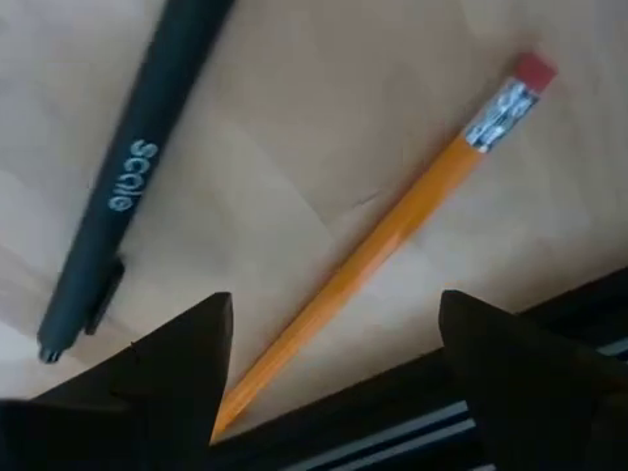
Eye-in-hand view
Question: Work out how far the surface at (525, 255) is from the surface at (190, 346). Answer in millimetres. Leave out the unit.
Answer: 98

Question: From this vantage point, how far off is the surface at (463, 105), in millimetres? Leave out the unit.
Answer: 94

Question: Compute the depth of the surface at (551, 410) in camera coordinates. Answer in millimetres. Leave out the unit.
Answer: 68

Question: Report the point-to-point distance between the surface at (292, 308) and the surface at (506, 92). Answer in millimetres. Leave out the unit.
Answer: 80

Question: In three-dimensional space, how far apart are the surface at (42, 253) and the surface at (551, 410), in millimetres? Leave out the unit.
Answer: 116

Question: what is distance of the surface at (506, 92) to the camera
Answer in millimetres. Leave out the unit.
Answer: 92

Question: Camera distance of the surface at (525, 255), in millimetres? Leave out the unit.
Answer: 125

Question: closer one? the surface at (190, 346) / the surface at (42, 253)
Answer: surface at (190, 346)

